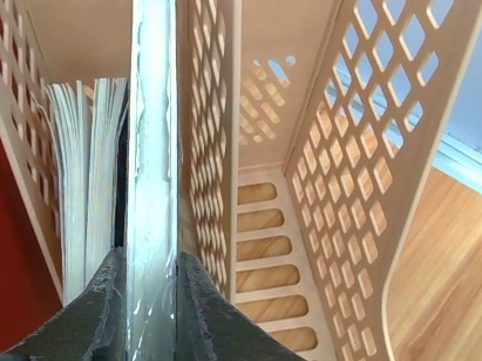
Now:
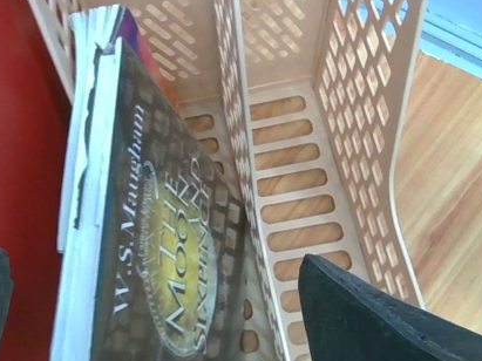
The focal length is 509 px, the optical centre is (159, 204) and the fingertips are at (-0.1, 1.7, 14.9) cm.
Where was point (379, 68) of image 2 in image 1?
[375, 172]
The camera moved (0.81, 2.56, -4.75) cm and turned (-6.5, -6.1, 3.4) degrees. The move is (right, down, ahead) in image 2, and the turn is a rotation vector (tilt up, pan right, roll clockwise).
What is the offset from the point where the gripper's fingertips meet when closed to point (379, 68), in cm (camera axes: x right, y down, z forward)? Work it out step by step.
Match in image 1: (375, 172)
Lens distortion: small
Corrected for the turn = (375, 172) rotated by (6.5, 6.1, -3.4) degrees = (442, 95)
Parallax in x = 442 - 379 = 63 px
Pixels from centre = 442 - 159 = 283 px
Depth = (focal length · move right - pixels from centre · move ahead) / parallax = (509 · 0.81 - 283 · (-4.75)) / 63 = (412.29 - (-1344.25)) / 63 = 1756.54 / 63 = 27.9 cm
Right of the camera = (x - centre x) · depth / focal length = (379 - 159) · 27.9 / 509 = 12.1 cm
Down from the camera = (y - centre y) · depth / focal length = (68 - 204) · 27.9 / 509 = -7.5 cm
From the fingertips = (right, down, depth) - fingertips = (12.1, -7.5, 27.9) - (-0.1, 1.7, 14.9) = (12.2, -9.2, 13.0) cm
Between the fingers? no
